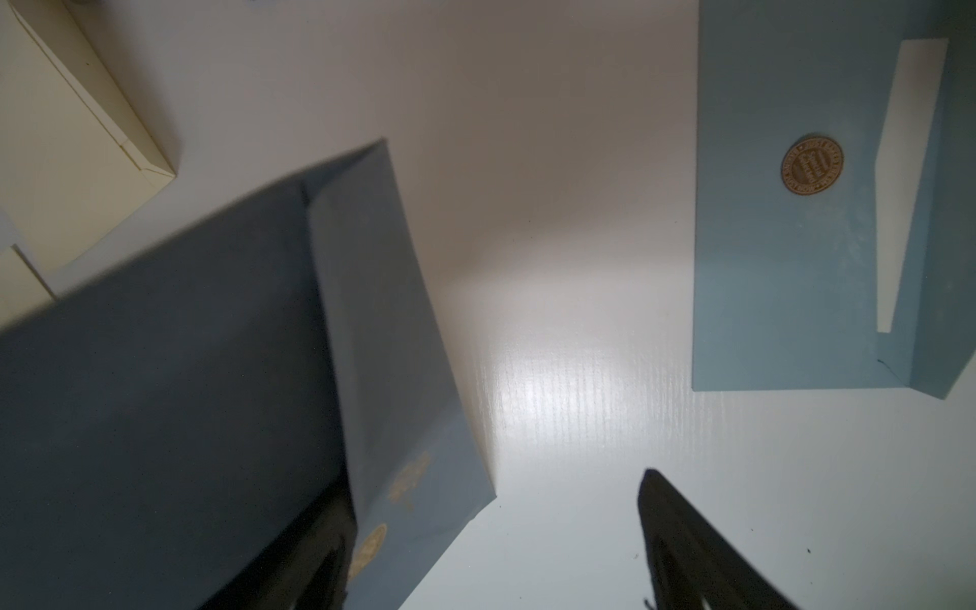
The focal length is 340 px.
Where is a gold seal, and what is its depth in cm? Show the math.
Pixel: (815, 159)
Edge pixels: (800, 141), (824, 189)
Span in the image = sqrt((824 - 800)**2 + (189 - 141)**2) = 54 px
True span ~ 2.7 cm
Distance from the camera = focal length * true span / span in the image = 340 * 2.7 / 54 = 17.0 cm
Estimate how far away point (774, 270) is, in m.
0.187
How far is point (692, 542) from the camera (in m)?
0.074
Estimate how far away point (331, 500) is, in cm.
8.4
